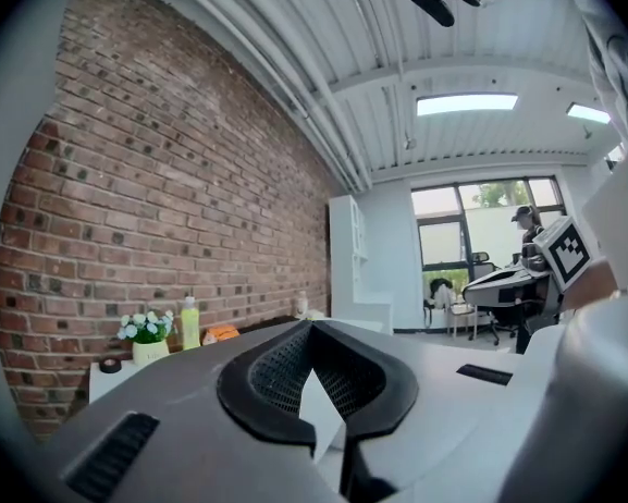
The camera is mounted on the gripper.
| depth of the surface at (x=450, y=290) | 227 centimeters. |
| the surface at (x=364, y=257) z distance from camera | 218 centimeters. |
| distant one of the surface at (x=189, y=126), the surface at (x=452, y=314) | The surface at (x=452, y=314). |
